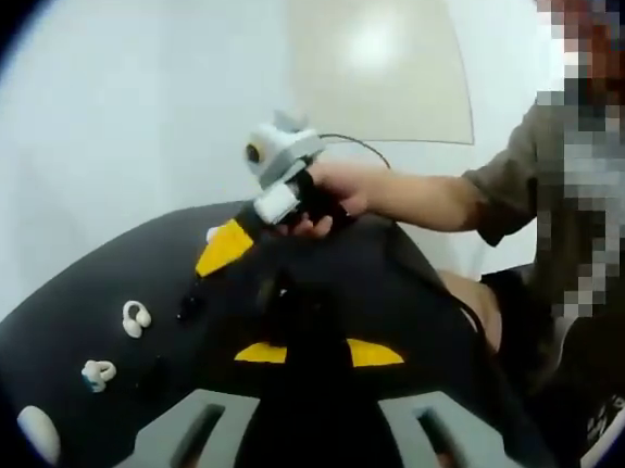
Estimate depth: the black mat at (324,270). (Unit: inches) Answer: 8.3 in
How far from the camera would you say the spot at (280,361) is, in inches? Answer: 3.3 in
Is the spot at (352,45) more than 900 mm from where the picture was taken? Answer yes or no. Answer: No
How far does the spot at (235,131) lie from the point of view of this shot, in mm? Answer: 637 mm
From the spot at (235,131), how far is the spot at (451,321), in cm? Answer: 71.7 cm
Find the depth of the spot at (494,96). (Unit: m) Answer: 0.495 m
